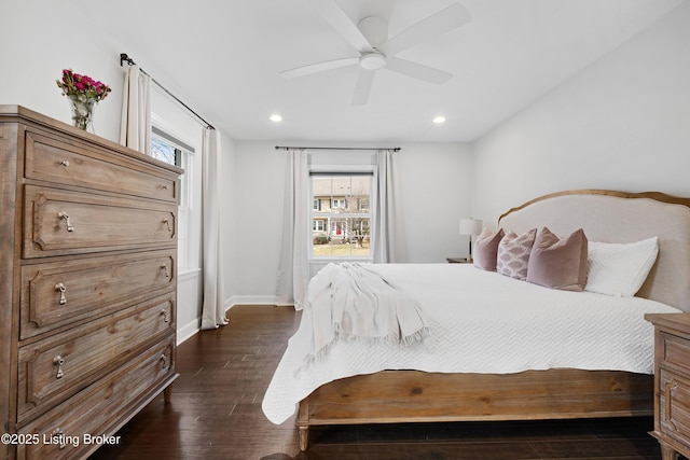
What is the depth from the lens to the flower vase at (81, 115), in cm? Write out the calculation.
Edge pixels: (83, 97), (83, 130)
True size across the view ≈ 15.7 cm
Size in pixels = 130 - 97 = 33 px
Focal length ≈ 300 px
Depth = focal length · true size / size in pixels = 300 · 15.7 / 33 = 142.7 cm
